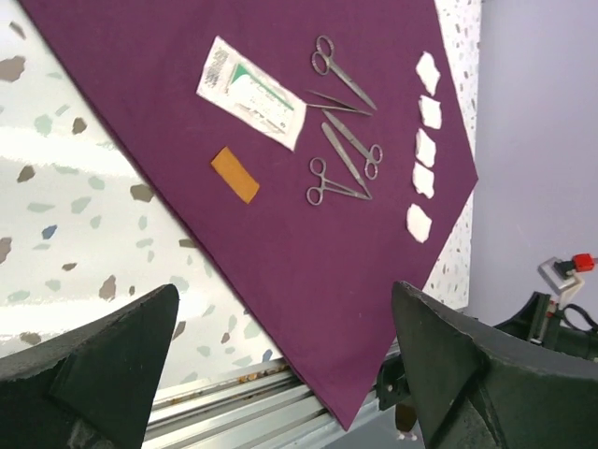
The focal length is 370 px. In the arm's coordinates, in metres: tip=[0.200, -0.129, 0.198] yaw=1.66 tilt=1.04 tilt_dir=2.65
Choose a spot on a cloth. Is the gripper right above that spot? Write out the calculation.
Cloth: at (314, 270)
Going straight down, the gripper lands at: (123, 251)
Offset right in the picture ~ 0.217 m
Offset up in the picture ~ -0.037 m
Picture right, in the arm's axes = (cos(yaw), sin(yaw)) = (cos(1.66), sin(1.66)) = (-0.089, 0.996)
Picture up, in the arm's axes = (-sin(yaw), cos(yaw)) = (-0.996, -0.089)
Move = offset right * picture right + offset up * picture up = 0.217 * (-0.089, 0.996) + (-0.037) * (-0.996, -0.089) = (0.018, 0.219) m
New position = tip + move = (0.200, -0.129) + (0.018, 0.219) = (0.218, 0.090) m
Distance to move = sqrt(0.018**2 + 0.219**2) = 0.220 m
Lined up (within 0.02 m)? 0.220 >= 0.02, so no
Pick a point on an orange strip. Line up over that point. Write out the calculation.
Orange strip: at (227, 166)
Going straight down, the gripper lands at: (123, 251)
Offset right in the picture ~ 0.094 m
Offset up in the picture ~ 0.076 m
Picture right, in the arm's axes = (cos(yaw), sin(yaw)) = (cos(1.66), sin(1.66)) = (-0.089, 0.996)
Picture up, in the arm's axes = (-sin(yaw), cos(yaw)) = (-0.996, -0.089)
Move = offset right * picture right + offset up * picture up = 0.094 * (-0.089, 0.996) + 0.076 * (-0.996, -0.089) = (-0.084, 0.087) m
New position = tip + move = (0.200, -0.129) + (-0.084, 0.087) = (0.116, -0.042) m
Distance to move = sqrt((-0.084)**2 + 0.087**2) = 0.121 m
Already lined up (within 0.02 m)? 0.121 >= 0.02, so no
